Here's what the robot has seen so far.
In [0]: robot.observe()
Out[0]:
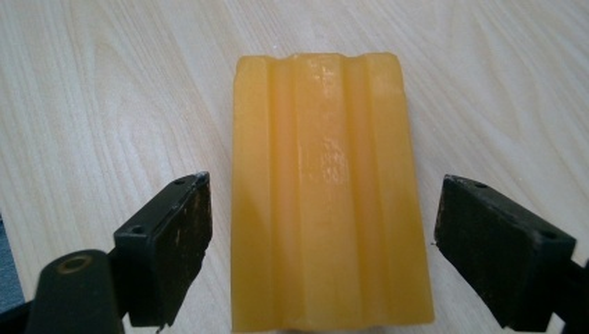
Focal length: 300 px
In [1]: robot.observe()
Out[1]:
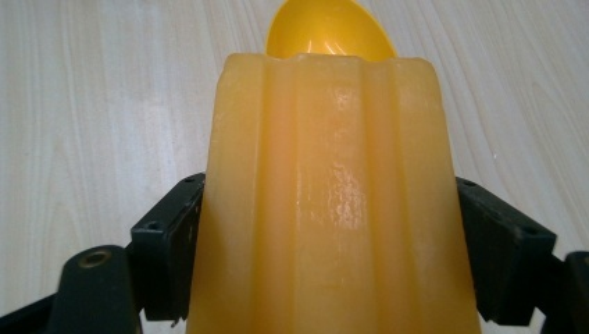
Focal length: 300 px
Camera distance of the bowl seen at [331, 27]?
Roughly 186 millimeters.
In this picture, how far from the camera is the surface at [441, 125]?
Approximately 83 millimeters.
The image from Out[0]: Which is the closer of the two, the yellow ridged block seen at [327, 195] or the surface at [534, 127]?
Pretty sure it's the yellow ridged block seen at [327, 195].
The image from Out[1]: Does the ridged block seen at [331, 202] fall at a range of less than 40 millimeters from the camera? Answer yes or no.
No.
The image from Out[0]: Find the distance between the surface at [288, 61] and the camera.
Approximately 127 millimeters.
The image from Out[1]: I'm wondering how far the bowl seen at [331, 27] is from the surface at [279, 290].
The distance is about 165 millimeters.
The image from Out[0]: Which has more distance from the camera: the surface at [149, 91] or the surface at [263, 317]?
That's the surface at [149, 91].
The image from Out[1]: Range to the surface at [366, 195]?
Its depth is about 77 millimeters.
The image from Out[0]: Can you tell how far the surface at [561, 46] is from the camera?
Roughly 163 millimeters.
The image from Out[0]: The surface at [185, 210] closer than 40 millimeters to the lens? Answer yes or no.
No.
